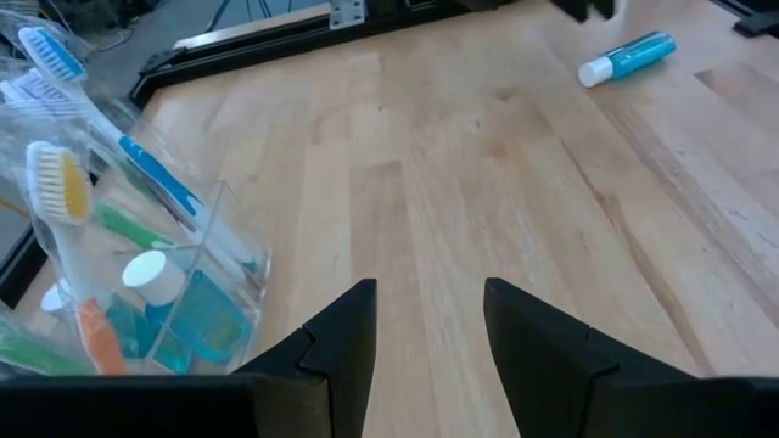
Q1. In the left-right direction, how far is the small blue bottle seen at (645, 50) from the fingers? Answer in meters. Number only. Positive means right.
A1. 0.225

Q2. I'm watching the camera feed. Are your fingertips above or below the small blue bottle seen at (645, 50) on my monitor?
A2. below

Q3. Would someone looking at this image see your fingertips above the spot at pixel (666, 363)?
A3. yes

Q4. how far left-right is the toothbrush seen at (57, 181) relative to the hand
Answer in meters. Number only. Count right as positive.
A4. -0.135

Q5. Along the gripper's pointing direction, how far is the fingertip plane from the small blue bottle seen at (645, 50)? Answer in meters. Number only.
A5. 0.302

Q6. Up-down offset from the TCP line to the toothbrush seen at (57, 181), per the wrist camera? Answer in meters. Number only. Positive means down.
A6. -0.020

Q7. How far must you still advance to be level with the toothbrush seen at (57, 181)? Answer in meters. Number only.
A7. 0.045

